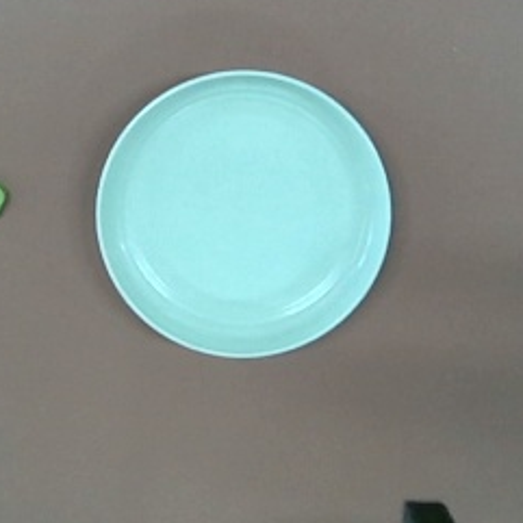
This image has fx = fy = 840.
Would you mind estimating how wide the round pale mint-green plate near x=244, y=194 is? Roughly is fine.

~20 cm

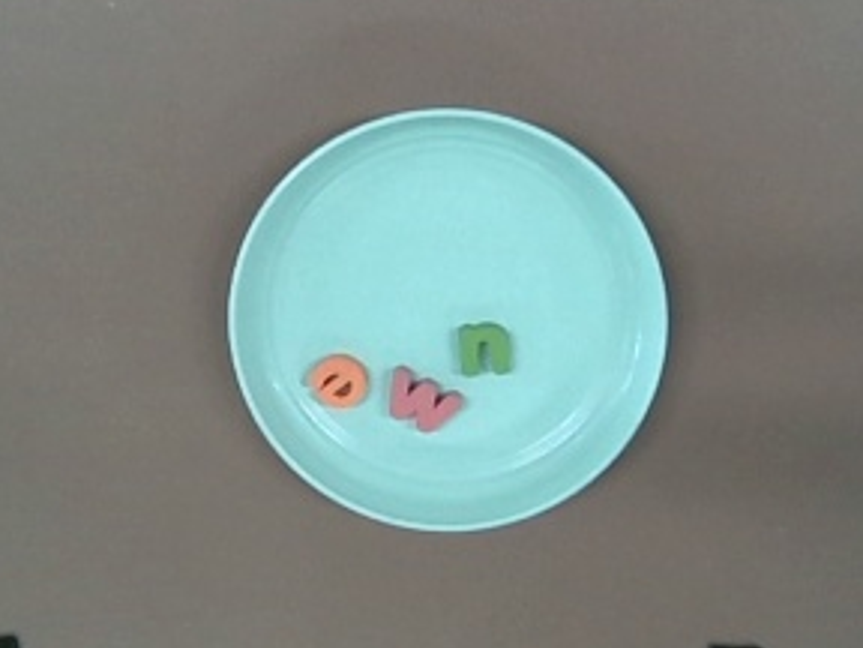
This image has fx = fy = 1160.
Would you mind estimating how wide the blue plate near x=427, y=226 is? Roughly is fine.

~20 cm

